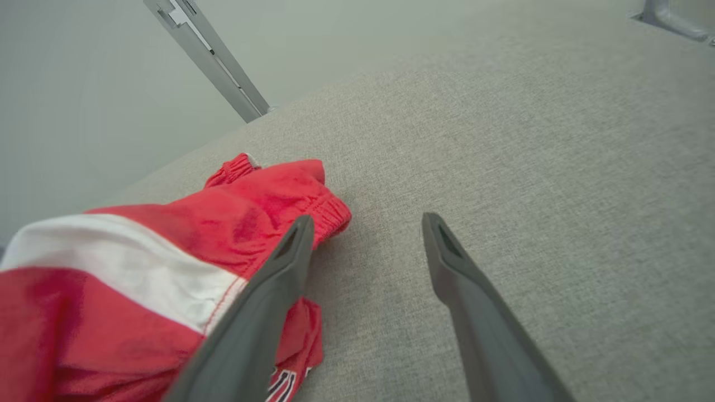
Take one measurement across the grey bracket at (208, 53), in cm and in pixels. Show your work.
Actual size ≈ 7.2 cm
Endpoints: (196, 64), (222, 42)
Apparent size = √((222 - 196)² + (64 - 42)²) = 34 px
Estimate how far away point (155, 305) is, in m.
0.098
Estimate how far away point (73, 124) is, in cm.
60.3
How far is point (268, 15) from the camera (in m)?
0.535
